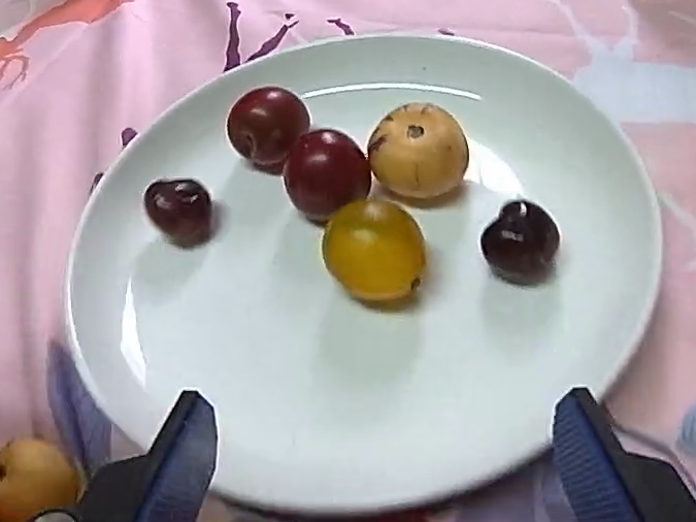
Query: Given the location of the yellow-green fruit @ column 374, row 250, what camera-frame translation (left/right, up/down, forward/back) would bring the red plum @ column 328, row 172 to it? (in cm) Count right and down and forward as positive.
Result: +2.1, +3.3, -3.2
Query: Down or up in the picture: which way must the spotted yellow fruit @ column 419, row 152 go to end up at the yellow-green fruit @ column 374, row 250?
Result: down
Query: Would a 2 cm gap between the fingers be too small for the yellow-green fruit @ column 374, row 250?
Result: Yes
